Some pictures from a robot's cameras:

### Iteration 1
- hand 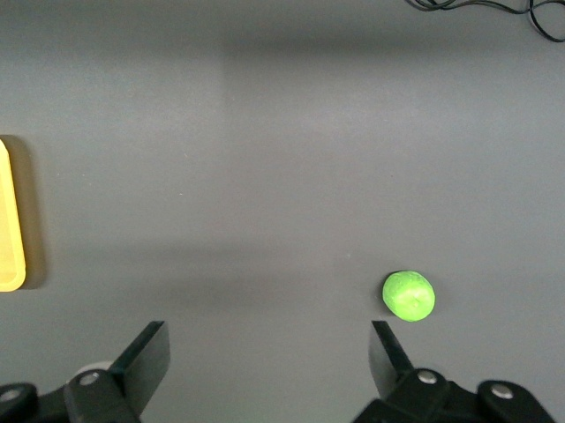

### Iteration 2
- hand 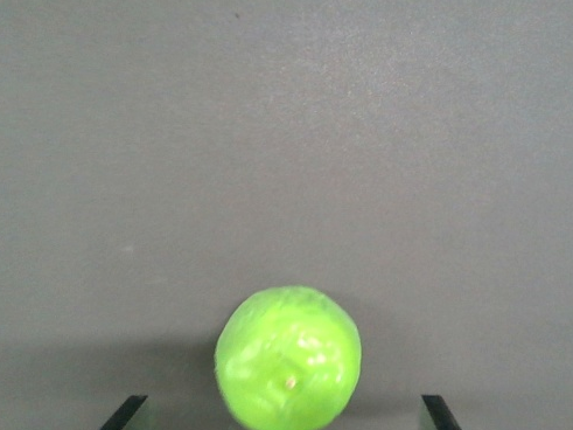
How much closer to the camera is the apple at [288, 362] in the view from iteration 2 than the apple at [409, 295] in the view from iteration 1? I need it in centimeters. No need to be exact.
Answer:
30
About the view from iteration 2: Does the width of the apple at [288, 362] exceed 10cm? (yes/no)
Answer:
No.
